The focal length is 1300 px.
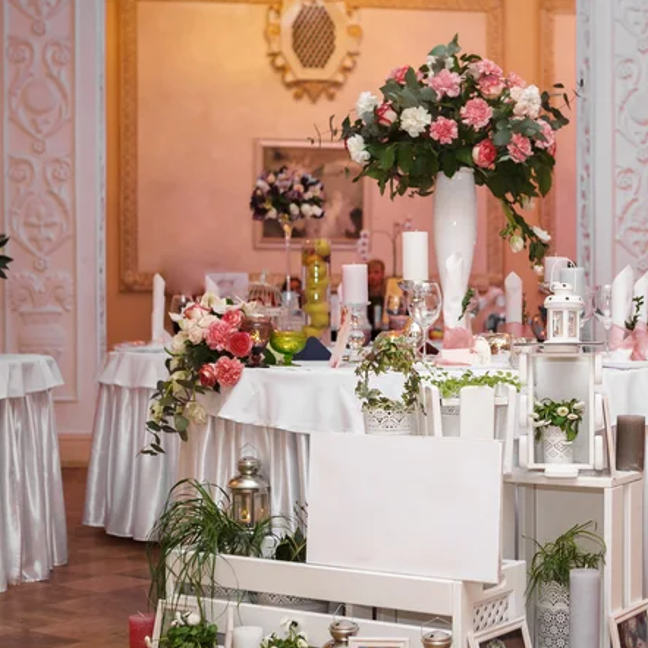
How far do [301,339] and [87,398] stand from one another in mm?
4223

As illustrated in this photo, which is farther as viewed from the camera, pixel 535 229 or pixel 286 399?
pixel 535 229

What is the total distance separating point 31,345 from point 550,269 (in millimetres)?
4556

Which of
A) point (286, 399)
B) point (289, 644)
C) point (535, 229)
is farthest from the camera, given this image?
point (535, 229)

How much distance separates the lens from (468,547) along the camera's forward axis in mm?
3154

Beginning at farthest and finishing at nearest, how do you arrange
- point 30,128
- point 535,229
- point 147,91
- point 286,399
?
point 147,91, point 30,128, point 535,229, point 286,399

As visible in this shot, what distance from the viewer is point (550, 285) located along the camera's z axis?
3.67 m

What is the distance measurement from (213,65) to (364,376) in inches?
306

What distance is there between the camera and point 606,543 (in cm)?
337

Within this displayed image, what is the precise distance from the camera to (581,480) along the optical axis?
3398mm

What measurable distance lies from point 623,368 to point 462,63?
43.6 inches

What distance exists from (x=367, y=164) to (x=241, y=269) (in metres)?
6.74

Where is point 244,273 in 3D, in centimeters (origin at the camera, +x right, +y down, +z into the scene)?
(-66, -41, 1068)

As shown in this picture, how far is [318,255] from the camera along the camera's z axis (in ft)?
17.7

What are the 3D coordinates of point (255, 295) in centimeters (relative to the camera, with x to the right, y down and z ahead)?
(-25, -11, 482)

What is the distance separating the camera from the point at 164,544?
3604mm

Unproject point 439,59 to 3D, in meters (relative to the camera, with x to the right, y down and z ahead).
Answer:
(0.37, -0.84, 4.14)

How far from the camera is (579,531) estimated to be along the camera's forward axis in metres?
3.46

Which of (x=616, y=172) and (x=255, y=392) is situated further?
(x=616, y=172)

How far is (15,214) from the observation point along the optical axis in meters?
8.09

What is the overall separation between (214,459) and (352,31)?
7674 millimetres

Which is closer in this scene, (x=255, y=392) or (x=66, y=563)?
(x=255, y=392)

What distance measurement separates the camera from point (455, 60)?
415 centimetres
